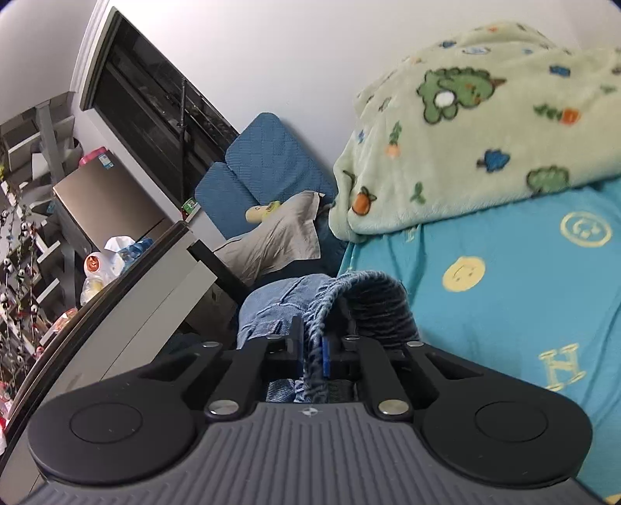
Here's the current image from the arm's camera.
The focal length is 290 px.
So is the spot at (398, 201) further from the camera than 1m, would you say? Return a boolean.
False
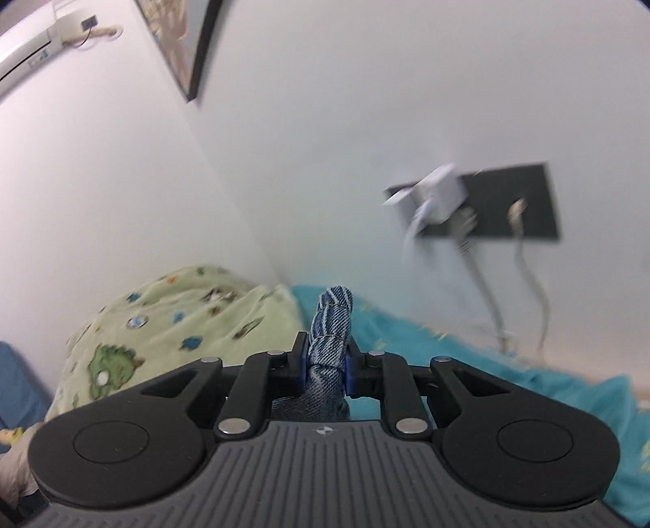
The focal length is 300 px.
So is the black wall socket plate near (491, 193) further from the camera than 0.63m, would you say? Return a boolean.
False
